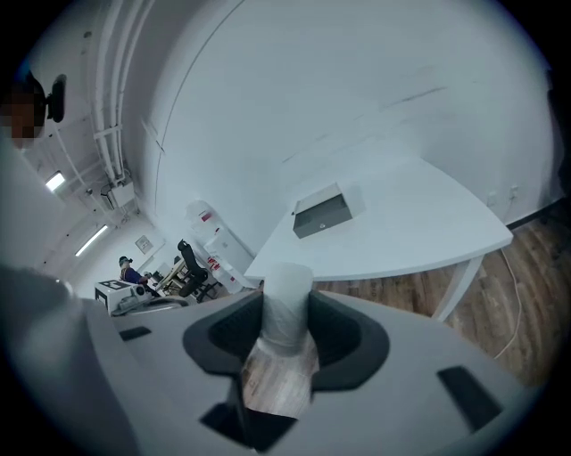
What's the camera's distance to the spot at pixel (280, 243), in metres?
0.632
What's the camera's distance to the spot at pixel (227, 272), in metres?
1.629
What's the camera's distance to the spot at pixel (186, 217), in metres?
1.223
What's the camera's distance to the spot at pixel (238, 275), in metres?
1.507
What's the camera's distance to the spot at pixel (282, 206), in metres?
0.994
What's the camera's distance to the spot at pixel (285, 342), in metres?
0.091
